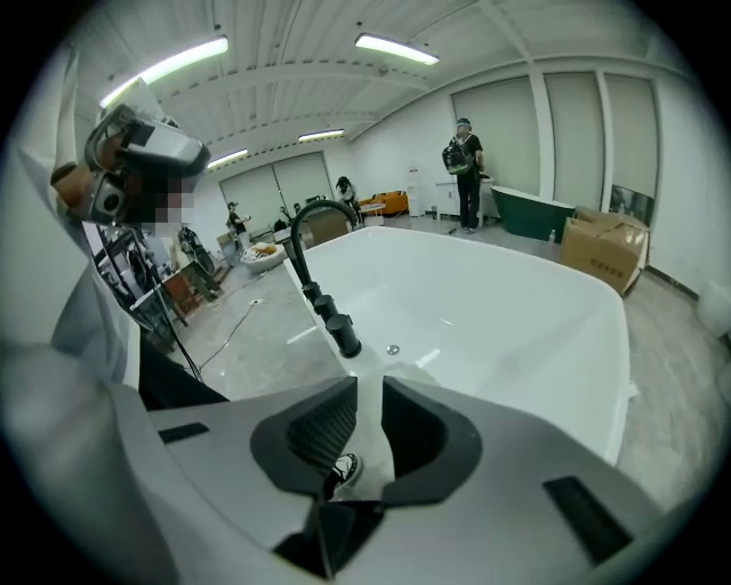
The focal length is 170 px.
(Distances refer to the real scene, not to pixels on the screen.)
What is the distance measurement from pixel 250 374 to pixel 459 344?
4.574ft

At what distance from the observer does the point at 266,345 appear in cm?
127.3

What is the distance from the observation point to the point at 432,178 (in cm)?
338.8

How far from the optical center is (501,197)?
1952mm

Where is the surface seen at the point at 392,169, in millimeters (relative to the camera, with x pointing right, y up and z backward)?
(641, 3399, -4172)

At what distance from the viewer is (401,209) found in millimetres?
4386

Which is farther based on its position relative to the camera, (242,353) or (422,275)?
(242,353)

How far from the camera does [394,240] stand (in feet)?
3.66

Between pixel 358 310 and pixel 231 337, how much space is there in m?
1.39

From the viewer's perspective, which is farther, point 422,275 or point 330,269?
point 330,269

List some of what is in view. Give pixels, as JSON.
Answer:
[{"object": "shoe", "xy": [340, 469]}]

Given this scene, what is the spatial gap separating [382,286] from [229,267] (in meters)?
4.62

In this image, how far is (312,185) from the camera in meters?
5.28

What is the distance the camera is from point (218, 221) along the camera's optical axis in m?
3.88

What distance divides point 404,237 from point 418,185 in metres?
3.57

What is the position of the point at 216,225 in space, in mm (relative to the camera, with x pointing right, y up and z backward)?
(-4480, 1940, -3866)

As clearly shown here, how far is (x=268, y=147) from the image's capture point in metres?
3.67

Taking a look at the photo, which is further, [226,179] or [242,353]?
[226,179]
